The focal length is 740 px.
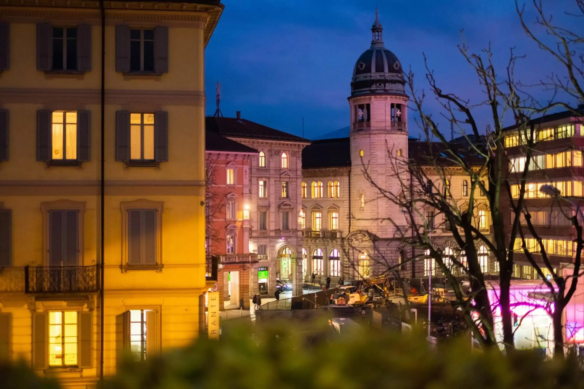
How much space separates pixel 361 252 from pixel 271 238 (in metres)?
59.5

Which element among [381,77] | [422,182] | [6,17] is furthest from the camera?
[381,77]

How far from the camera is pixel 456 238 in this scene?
31.8 feet

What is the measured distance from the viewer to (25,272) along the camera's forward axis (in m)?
17.9

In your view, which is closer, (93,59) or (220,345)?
(220,345)

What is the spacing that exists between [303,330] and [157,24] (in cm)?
1412

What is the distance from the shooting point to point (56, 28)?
18.4 meters

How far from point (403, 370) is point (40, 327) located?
14.4 m

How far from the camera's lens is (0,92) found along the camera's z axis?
18156 mm

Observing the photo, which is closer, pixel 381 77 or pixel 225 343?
pixel 225 343

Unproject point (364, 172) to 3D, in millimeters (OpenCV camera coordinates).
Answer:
(1074, -328, 10969)

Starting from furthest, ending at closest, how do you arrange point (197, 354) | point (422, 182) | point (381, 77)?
point (381, 77) > point (422, 182) > point (197, 354)

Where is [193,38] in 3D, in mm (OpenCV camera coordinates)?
(-2511, -3976, 18781)

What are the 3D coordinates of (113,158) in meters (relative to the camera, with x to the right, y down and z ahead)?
(-4.46, -0.91, 18.44)

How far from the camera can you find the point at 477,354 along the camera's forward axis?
6.07m

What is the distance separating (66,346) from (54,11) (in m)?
8.24

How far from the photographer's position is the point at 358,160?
77.4 metres

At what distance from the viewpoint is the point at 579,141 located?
5031 centimetres

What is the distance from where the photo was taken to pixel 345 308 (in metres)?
44.6

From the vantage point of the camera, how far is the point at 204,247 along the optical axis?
19.1 meters

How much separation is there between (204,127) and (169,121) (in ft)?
2.89

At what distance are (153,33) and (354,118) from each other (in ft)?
193

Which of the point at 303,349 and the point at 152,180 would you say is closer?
the point at 303,349
